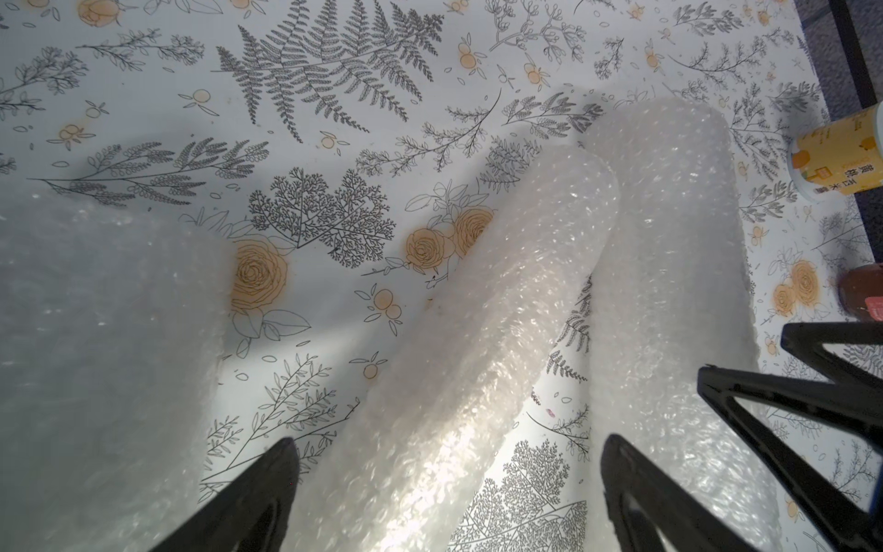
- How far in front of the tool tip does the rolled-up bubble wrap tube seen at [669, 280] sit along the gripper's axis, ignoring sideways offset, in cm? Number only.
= 11.1
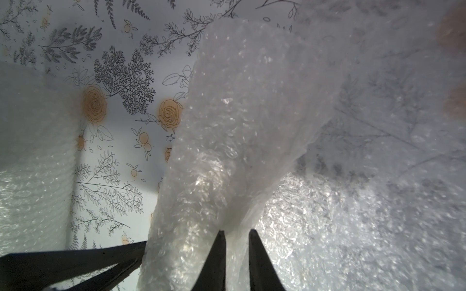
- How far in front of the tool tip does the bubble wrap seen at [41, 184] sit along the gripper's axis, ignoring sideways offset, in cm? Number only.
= 7.5
